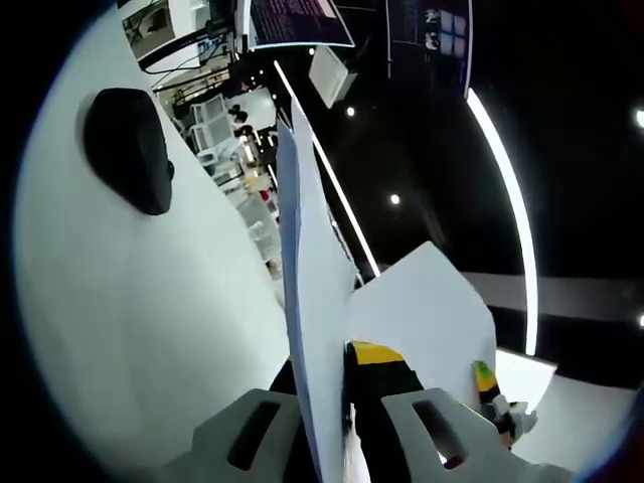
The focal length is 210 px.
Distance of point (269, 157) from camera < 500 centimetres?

yes

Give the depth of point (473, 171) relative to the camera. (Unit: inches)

76.9 inches

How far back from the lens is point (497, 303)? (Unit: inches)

86.9 inches

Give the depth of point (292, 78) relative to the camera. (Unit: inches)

148.5 inches

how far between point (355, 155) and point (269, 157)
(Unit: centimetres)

154.1 centimetres

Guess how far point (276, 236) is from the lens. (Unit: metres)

1.129 metres

